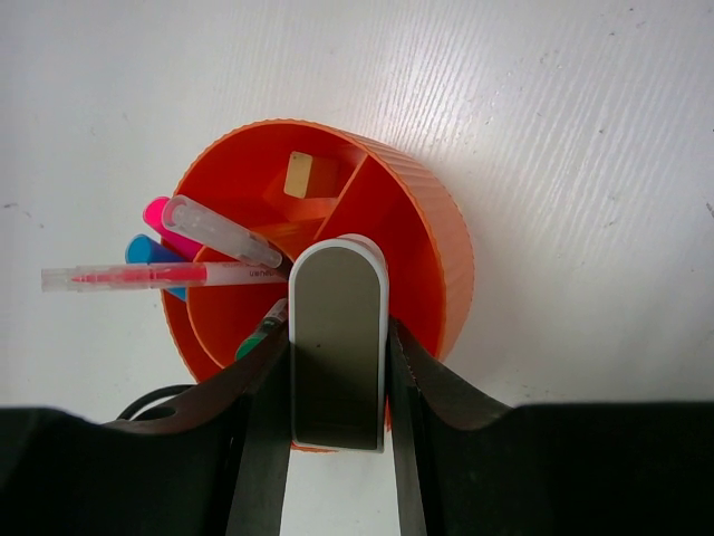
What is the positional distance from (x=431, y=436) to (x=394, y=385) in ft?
0.187

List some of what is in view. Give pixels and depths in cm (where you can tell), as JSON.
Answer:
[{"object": "flat eraser", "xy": [338, 324], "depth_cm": 12.6}, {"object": "pink cap", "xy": [156, 211]}, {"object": "small yellow eraser", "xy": [298, 174], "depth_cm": 21.1}, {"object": "blue cap", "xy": [138, 248], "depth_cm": 19.6}, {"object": "orange tub", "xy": [437, 229], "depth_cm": 16.8}]

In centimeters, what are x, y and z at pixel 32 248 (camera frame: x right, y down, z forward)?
(-31.3, -2.2, 41.8)

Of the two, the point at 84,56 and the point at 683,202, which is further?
the point at 84,56

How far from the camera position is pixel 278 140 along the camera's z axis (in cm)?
19.7

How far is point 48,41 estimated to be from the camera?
1.189 ft

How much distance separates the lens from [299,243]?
0.171 meters

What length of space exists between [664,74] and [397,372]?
19.7 cm

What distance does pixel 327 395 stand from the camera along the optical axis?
0.128 meters

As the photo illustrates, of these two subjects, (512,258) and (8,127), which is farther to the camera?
(8,127)

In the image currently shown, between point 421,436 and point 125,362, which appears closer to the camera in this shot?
point 421,436

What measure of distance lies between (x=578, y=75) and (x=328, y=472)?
293 mm

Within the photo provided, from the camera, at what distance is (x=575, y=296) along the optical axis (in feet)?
0.759

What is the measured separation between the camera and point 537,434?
0.110 feet

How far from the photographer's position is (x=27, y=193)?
0.407 meters

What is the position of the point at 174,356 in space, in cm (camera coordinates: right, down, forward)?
(-15.2, 7.0, 36.2)

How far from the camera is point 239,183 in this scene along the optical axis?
0.745ft

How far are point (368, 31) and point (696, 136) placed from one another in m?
0.175
